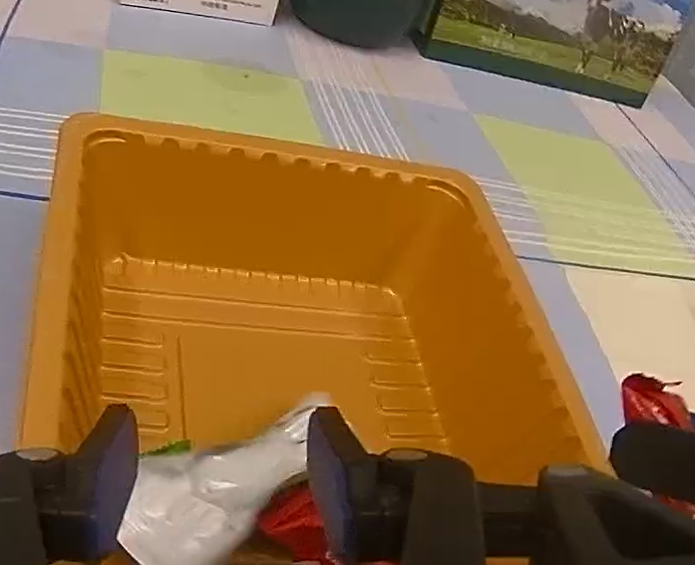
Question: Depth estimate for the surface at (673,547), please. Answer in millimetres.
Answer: 82mm

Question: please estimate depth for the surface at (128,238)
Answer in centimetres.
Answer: 35.1cm

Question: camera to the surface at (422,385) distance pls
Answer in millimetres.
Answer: 367mm

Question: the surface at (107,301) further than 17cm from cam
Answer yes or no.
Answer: Yes

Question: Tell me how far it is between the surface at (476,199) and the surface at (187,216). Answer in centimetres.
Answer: 14.8cm

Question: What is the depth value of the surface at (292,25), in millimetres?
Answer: 625mm

